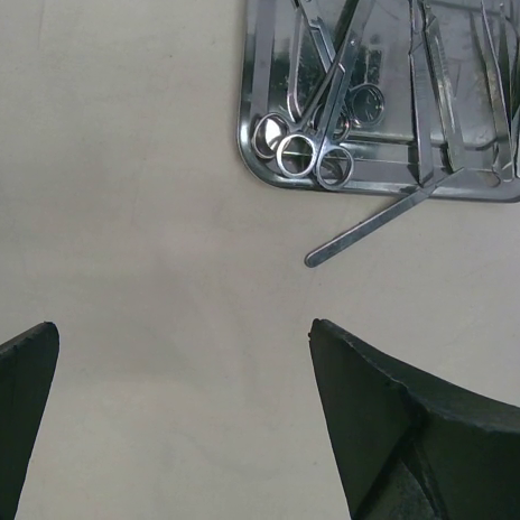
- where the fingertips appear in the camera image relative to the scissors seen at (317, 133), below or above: below
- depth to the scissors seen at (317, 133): 27.9 centimetres
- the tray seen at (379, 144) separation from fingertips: 21.5 centimetres
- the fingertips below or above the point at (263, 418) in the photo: above
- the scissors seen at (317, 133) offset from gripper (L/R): 7.9 centimetres to the right
